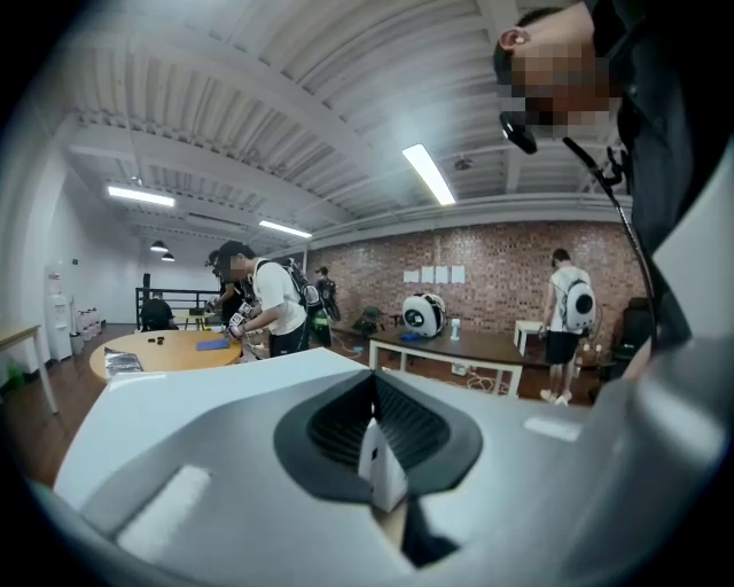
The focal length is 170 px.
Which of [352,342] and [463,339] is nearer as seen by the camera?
[463,339]

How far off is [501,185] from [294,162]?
3.117 m

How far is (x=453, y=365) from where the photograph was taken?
2028 millimetres

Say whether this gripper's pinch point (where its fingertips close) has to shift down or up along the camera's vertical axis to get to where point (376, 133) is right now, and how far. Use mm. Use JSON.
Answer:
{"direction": "up", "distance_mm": 1730}

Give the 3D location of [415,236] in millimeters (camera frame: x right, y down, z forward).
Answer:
(893, -905, 3094)

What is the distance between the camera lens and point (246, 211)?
3274mm

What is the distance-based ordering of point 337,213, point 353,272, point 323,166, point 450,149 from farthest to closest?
point 353,272 > point 337,213 > point 323,166 > point 450,149

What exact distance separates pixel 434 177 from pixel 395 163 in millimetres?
845

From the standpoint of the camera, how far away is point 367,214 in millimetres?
3784

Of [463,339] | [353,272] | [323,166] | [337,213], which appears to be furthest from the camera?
[353,272]

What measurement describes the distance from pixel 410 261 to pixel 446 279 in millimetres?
741

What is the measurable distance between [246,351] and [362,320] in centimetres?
221.3

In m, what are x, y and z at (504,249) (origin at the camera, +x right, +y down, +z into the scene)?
(2.106, -0.556, 2.247)

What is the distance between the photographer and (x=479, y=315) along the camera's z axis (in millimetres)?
2399

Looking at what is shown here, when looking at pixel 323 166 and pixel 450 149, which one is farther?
pixel 323 166

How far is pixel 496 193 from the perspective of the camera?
7.645ft

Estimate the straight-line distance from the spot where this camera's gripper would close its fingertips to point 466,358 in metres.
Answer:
1.105

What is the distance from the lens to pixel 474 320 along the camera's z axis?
2.440m

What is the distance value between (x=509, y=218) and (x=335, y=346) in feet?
12.107

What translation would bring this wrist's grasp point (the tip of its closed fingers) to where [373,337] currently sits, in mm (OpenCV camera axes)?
(38, 379, 1281)

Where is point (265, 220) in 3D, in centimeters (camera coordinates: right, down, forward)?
(-190.3, -120.7, 285.0)

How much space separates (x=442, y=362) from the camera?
2.305 meters

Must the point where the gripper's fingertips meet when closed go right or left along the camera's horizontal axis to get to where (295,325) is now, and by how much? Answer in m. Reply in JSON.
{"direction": "left", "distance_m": 0.506}

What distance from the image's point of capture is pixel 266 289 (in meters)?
0.962

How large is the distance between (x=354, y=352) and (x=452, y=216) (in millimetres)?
2863

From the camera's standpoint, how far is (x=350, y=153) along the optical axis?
5.134ft

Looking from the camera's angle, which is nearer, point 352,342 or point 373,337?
point 373,337
